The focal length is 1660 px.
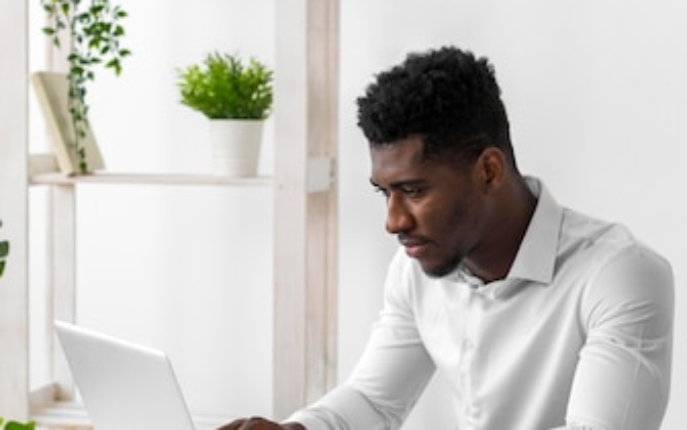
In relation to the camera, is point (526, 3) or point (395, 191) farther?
point (526, 3)

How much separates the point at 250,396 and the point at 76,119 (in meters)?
0.76

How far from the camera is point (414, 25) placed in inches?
140

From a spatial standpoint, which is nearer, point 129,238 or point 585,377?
point 585,377

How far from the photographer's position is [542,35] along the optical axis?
11.3 ft

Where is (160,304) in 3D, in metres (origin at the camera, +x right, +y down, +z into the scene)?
(-0.43, 0.21, 3.88)

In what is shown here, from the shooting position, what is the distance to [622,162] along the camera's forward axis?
11.2 feet

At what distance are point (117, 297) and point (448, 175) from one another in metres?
1.70

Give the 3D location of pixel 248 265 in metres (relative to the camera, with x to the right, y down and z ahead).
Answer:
(-0.22, 0.11, 3.78)

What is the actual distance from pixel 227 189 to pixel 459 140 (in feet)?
4.81

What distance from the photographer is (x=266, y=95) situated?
3.53 metres

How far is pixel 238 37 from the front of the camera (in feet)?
12.3

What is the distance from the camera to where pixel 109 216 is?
392 cm

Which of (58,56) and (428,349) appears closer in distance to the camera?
(428,349)

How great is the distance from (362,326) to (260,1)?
0.76 metres

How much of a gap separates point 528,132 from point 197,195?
81 centimetres

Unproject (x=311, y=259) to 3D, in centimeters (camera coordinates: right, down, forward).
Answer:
(-7, 10, 358)

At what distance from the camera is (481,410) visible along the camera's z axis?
248 centimetres

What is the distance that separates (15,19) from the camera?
11.4ft

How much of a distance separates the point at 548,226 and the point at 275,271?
42.4 inches

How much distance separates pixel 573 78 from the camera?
3.44m
